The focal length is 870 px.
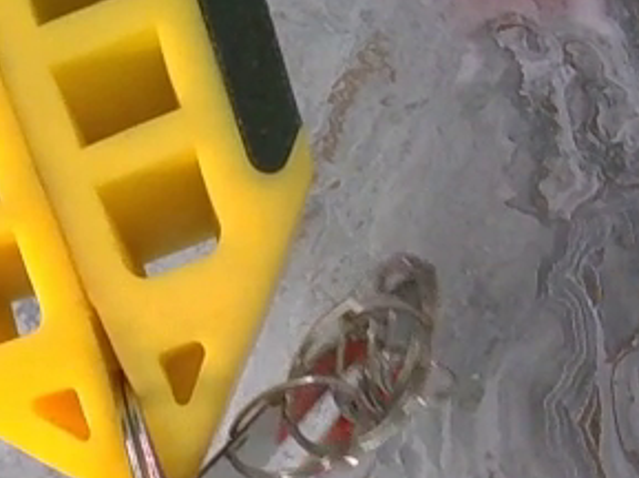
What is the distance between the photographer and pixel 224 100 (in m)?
0.09

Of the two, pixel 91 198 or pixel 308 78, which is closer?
pixel 91 198

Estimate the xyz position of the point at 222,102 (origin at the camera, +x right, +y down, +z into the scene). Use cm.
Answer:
(-1.0, -1.3, 8.5)

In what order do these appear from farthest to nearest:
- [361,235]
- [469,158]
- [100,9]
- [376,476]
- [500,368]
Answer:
1. [469,158]
2. [361,235]
3. [500,368]
4. [376,476]
5. [100,9]

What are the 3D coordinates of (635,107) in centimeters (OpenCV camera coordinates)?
(12.2, -5.0, 36.3)

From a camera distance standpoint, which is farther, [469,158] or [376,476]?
[469,158]

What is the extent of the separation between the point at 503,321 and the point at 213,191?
232mm

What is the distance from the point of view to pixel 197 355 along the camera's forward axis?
0.09 m

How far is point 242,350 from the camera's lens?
8.9 centimetres

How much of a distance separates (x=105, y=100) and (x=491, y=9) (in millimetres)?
326

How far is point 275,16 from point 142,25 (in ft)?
1.00

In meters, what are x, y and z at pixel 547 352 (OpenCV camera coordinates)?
(0.075, 0.039, 0.297)

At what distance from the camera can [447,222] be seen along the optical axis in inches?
12.75

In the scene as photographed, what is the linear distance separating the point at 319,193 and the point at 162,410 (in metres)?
0.24

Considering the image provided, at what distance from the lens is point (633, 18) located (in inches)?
15.40

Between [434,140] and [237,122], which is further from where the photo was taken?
[434,140]

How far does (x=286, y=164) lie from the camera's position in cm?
8.7

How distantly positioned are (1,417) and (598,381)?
0.24m

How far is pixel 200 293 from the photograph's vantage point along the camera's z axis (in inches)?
3.40

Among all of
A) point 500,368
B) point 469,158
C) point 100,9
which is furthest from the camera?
point 469,158

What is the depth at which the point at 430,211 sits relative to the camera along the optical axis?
1.070ft

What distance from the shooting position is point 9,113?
80 mm

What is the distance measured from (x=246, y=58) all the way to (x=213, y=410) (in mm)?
35
